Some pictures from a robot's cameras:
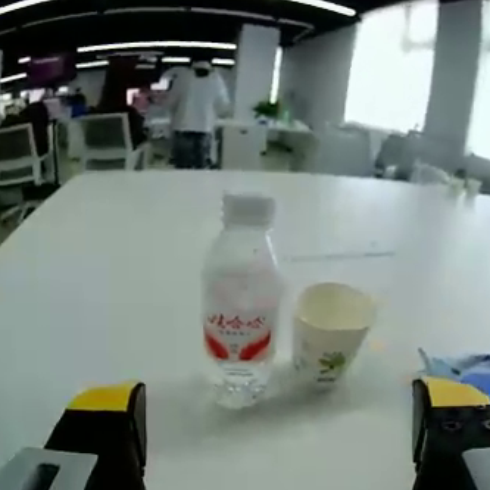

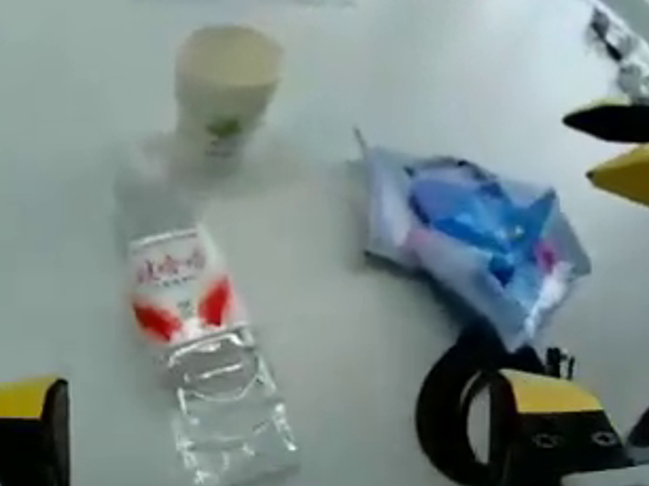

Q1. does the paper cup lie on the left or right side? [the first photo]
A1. right

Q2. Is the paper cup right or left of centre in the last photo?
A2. left

